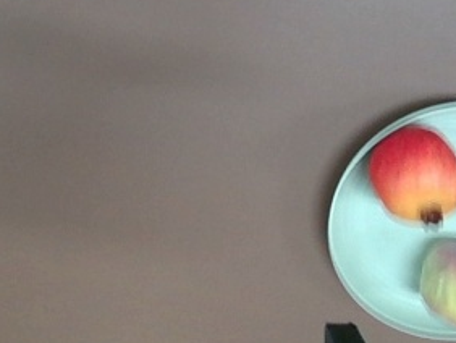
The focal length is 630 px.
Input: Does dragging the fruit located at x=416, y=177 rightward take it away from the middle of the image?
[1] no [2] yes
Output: 2
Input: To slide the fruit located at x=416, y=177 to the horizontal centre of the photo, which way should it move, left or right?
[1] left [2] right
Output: 1
